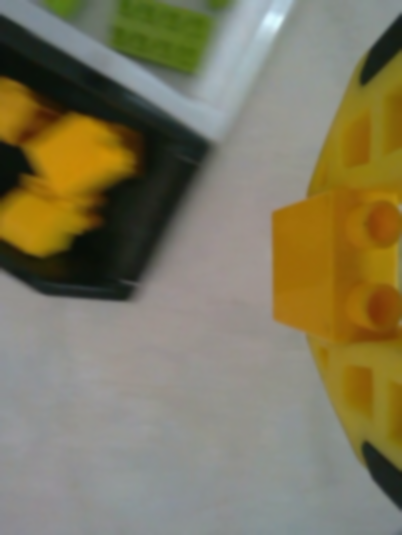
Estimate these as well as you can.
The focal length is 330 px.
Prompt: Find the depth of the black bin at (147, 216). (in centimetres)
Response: 20.4 cm.

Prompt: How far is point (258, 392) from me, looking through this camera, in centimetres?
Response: 26.8 cm.

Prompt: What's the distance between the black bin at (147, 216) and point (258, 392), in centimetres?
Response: 16.8 cm.

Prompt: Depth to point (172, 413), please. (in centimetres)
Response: 28.8 cm.

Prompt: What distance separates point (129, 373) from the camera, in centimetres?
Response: 28.6 cm.

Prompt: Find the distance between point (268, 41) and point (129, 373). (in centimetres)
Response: 26.0 cm.

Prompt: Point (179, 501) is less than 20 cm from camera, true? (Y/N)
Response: N.

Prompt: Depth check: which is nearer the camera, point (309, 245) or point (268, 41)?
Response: Point (309, 245).

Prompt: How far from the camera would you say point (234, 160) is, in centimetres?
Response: 22.7 cm.

